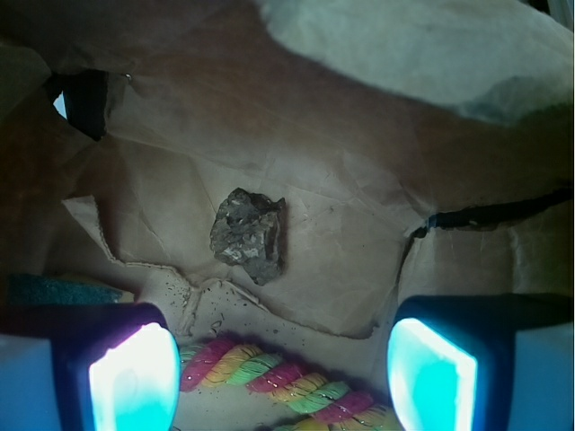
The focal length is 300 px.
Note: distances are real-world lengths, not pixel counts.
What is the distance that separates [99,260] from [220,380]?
75 mm

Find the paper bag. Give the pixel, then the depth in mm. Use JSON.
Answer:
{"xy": [359, 180], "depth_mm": 129}

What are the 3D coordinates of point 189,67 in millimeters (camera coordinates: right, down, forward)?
(-29, -53, 101)

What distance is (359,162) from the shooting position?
12.5cm

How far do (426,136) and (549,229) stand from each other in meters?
0.042

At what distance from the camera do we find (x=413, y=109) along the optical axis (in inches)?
3.31

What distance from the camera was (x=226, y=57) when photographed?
0.091 metres

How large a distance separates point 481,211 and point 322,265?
0.217 ft

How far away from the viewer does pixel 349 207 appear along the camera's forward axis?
0.459 feet

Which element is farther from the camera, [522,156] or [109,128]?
[109,128]

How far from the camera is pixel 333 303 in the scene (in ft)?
0.432

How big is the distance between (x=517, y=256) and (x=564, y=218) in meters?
0.019

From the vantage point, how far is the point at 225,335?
13.3 cm

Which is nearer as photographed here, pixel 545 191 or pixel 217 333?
pixel 545 191

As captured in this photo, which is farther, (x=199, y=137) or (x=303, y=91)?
(x=199, y=137)

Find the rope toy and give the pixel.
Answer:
[287,377]

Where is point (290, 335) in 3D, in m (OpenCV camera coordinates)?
(0.008, 0.052, 0.132)

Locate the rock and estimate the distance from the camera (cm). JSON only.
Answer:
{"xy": [249, 234], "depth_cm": 10.9}

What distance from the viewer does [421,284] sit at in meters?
0.124

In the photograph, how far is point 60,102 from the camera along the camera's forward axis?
12.1cm
